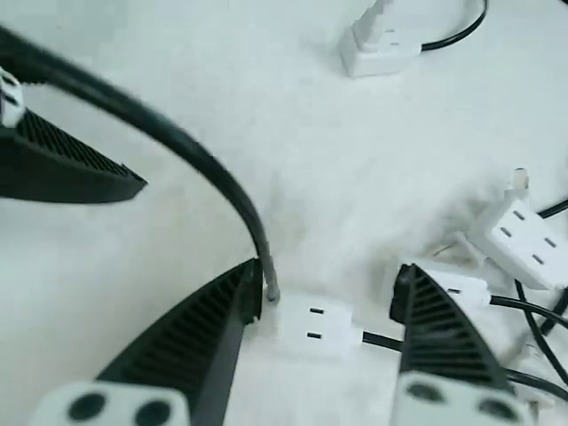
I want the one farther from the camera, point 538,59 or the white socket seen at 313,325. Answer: Point 538,59.
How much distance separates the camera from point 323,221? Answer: 9.4 inches.
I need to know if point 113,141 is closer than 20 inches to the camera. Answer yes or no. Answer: Yes.
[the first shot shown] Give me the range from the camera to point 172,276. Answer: 8.5 inches.
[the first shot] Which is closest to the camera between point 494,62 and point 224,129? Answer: Point 224,129.
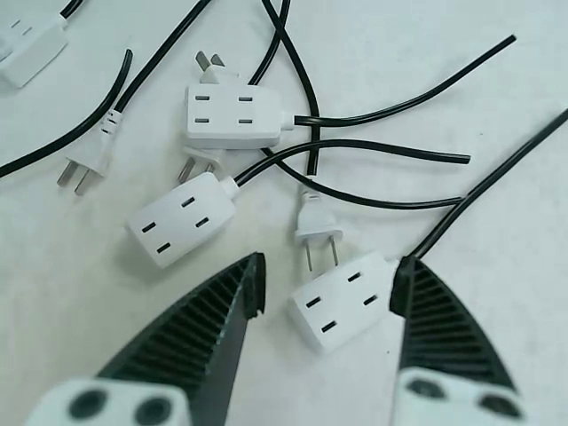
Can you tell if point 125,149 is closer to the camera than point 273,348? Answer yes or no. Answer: No.
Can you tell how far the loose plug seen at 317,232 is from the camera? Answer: 7.7 inches.
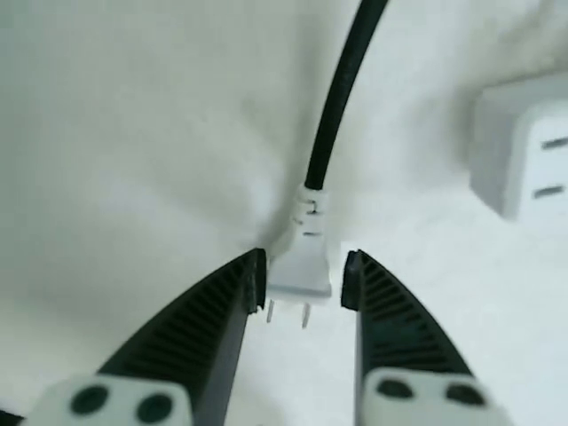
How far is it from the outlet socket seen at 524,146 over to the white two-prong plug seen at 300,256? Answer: 2.6 inches.
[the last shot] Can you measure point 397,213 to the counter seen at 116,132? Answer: 3.4 inches.
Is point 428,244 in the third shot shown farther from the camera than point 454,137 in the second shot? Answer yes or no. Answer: No.
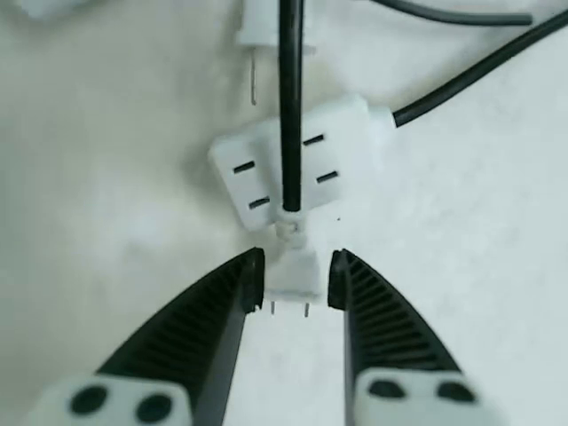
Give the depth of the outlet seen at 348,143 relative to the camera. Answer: 4.6 inches.
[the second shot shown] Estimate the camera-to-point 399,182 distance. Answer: 8.6 inches.
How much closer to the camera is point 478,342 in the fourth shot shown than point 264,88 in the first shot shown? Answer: 4.0 inches.
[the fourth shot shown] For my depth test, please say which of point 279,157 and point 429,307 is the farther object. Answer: Point 429,307.
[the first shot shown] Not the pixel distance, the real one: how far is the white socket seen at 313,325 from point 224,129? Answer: 5.2 inches.
